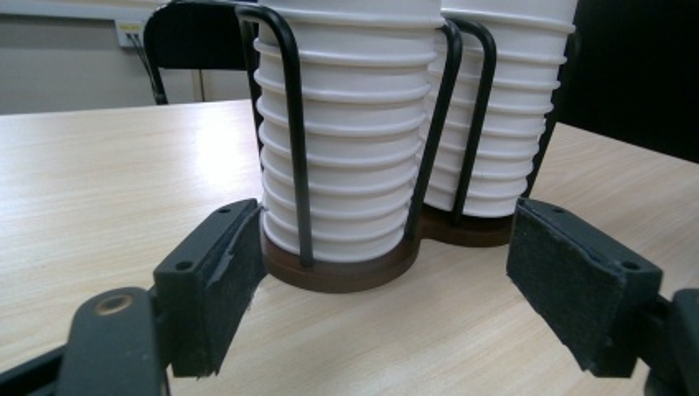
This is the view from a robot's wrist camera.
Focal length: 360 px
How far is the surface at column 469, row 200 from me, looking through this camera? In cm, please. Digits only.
22.8
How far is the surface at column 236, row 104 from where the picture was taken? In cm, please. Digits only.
48.2
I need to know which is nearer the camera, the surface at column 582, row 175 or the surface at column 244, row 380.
surface at column 244, row 380
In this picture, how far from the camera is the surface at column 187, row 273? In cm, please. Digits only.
6.4
